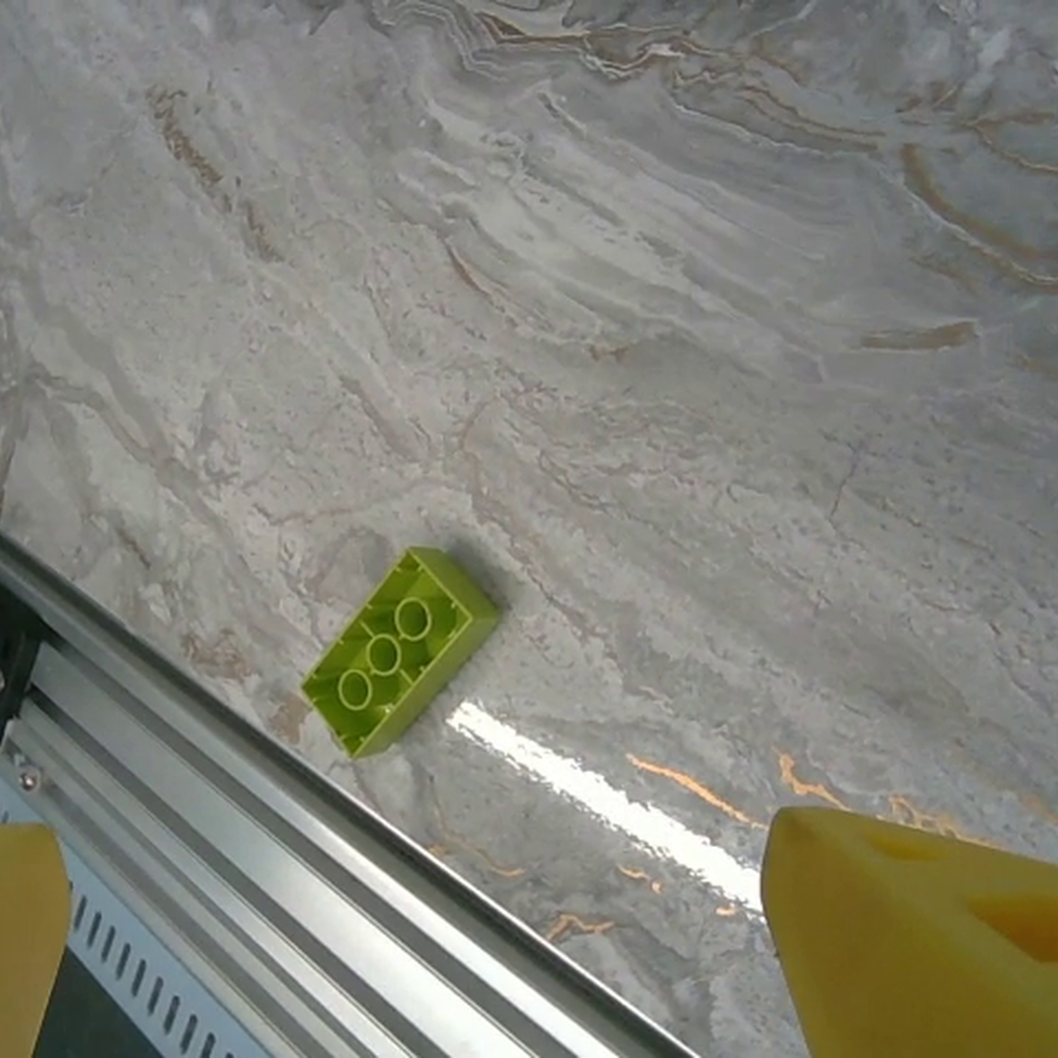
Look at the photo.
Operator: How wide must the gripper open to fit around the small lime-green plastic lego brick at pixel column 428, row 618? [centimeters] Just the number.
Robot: 4
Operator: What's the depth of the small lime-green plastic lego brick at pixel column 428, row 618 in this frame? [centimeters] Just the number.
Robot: 26
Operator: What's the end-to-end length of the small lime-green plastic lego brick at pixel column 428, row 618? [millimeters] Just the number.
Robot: 67
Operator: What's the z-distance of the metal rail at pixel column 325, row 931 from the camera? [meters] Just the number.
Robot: 0.31
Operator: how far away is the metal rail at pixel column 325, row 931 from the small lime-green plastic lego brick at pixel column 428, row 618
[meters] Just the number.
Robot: 0.13
